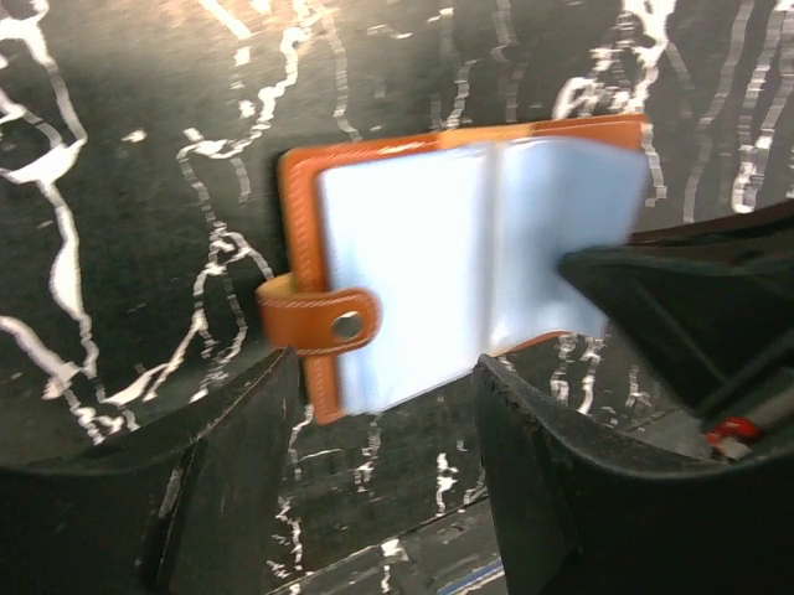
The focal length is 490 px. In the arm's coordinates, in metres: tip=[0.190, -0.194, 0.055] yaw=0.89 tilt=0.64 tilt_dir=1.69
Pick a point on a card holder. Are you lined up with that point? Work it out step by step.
Card holder: at (324, 312)
Where the gripper would land if lowered straight down: (363, 342)
Gap right in the picture ≈ -0.011 m
Gap up in the picture ≈ 0.013 m
Picture right, in the arm's axes = (cos(yaw), sin(yaw)) = (cos(0.89), sin(0.89)) = (0.629, 0.777)
Picture up, in the arm's axes = (-sin(yaw), cos(yaw)) = (-0.777, 0.629)
Move = gap right * picture right + gap up * picture up = -0.011 * (0.629, 0.777) + 0.013 * (-0.777, 0.629) = (-0.017, 0.000) m
Target = tip + move = (0.190, -0.194) + (-0.017, 0.000) = (0.173, -0.194) m
Length of the move = sqrt((-0.017)^2 + 0.000^2) = 0.017 m
Lined up (within 0.02 m)? 0.017 < 0.02, so yes
